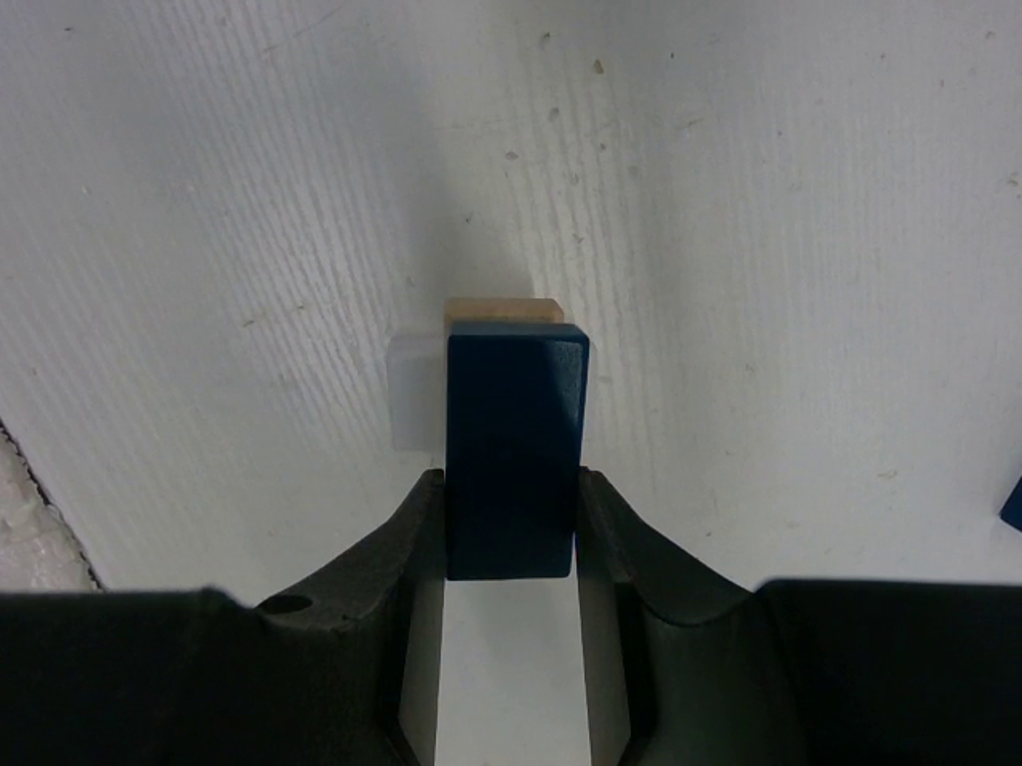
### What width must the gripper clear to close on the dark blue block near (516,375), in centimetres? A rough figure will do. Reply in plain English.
About 3 centimeters across.

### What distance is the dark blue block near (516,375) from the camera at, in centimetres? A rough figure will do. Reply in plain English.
Maybe 13 centimeters.

